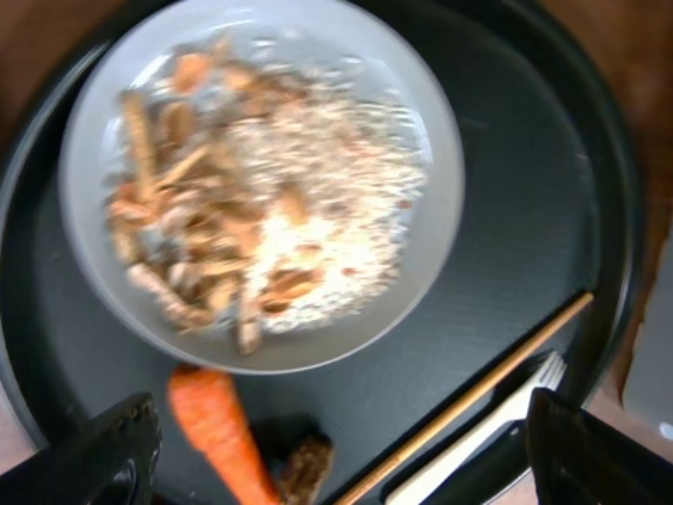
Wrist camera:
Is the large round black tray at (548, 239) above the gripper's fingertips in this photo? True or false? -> True.
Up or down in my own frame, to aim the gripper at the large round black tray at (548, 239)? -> To aim directly at the large round black tray at (548, 239), the end effector must shift, in its own frame, down.
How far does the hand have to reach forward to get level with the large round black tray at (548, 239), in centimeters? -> For the fingertips to be even with the large round black tray at (548, 239), the arm must advance 18.6 centimeters.
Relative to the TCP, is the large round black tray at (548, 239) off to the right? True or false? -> true
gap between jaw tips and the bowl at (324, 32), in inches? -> The bowl at (324, 32) is located 6.9 inches from the end effector's fingertips.
